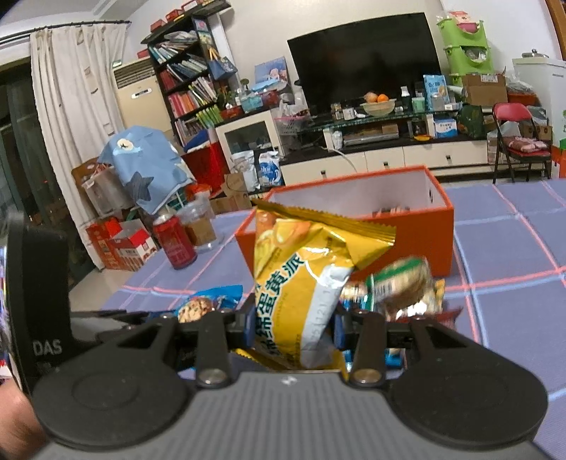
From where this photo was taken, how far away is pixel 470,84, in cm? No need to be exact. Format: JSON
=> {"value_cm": 117}
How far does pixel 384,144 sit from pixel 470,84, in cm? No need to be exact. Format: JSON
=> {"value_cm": 75}
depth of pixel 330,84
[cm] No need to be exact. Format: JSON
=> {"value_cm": 164}
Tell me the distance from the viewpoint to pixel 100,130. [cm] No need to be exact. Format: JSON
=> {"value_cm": 173}
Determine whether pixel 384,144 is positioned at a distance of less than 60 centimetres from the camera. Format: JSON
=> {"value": false}
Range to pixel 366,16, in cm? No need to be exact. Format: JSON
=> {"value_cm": 151}
